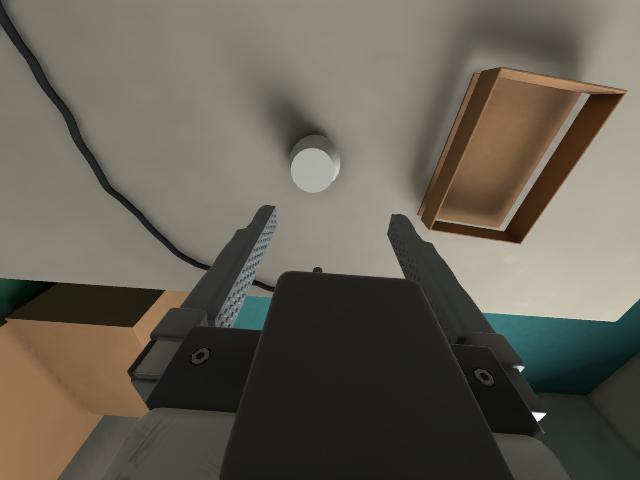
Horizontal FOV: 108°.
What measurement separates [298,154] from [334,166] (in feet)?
0.17

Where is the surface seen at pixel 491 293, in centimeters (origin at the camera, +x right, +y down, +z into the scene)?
(31.6, 9.8, 42.9)

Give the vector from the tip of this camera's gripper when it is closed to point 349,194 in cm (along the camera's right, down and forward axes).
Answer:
(3.4, -5.3, 17.7)

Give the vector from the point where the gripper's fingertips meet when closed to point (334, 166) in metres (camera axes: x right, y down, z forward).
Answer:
(0.009, -0.079, 0.128)

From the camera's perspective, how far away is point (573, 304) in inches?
17.08

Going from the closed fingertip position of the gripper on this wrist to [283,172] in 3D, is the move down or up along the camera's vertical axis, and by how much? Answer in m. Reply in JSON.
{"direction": "up", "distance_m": 0.082}

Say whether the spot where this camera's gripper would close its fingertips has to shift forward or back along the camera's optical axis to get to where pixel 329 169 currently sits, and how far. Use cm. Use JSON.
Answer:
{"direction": "forward", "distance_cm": 10.5}

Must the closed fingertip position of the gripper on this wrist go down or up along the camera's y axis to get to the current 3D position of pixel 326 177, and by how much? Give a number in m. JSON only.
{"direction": "up", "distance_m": 0.060}

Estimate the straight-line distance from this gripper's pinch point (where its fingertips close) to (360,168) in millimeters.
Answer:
185

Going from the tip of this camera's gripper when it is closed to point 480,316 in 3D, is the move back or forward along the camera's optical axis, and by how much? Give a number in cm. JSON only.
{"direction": "back", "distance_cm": 8.3}

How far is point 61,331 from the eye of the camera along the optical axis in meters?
0.96

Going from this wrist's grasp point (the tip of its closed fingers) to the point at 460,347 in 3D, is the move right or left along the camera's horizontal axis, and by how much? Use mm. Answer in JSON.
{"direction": "right", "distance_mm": 28}

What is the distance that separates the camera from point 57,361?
1.08 m

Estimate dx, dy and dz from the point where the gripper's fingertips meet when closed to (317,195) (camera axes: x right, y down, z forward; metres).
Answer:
(-0.013, -0.052, 0.180)

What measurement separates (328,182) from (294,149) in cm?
6.5

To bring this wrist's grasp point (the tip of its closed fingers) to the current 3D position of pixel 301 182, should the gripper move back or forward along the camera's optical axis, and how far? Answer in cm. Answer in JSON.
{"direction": "forward", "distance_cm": 11.5}

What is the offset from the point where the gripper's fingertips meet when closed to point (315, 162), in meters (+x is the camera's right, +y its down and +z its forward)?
(-0.014, -0.076, 0.102)

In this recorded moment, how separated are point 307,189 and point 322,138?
0.223 feet

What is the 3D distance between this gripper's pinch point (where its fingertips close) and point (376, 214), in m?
0.21

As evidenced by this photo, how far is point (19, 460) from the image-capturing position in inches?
41.29
